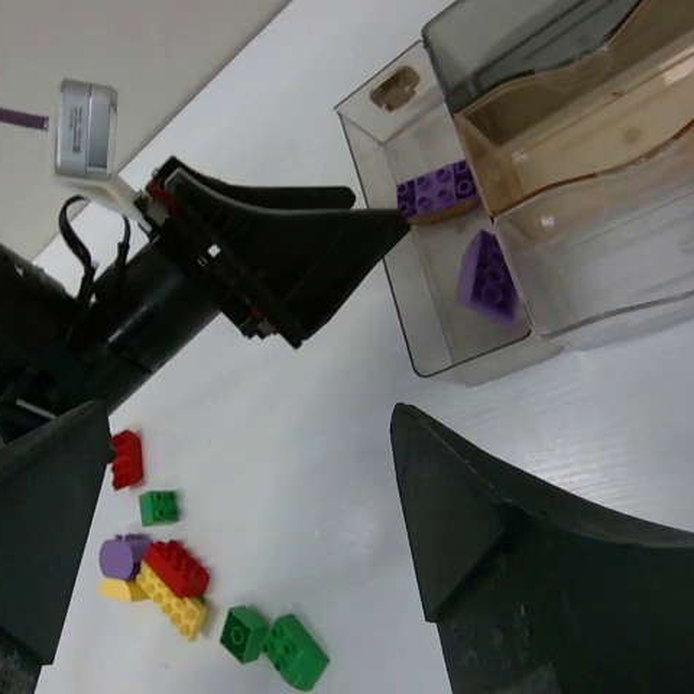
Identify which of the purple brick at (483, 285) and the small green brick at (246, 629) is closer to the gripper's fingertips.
purple brick
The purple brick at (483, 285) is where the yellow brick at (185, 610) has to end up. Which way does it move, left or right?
right
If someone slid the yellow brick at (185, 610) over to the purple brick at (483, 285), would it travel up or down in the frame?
up
